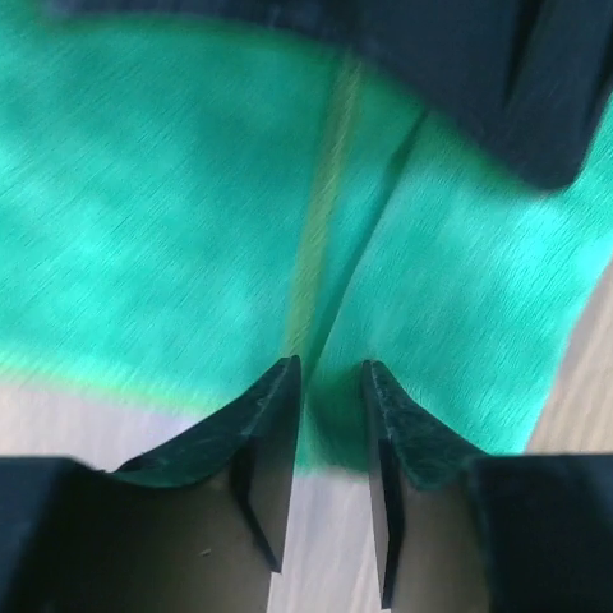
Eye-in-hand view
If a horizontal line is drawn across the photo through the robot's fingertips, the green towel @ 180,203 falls above it.
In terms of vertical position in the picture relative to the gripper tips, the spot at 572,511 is further down.
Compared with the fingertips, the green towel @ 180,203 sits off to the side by 47 mm left.
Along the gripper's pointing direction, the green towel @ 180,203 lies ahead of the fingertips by 43 mm.
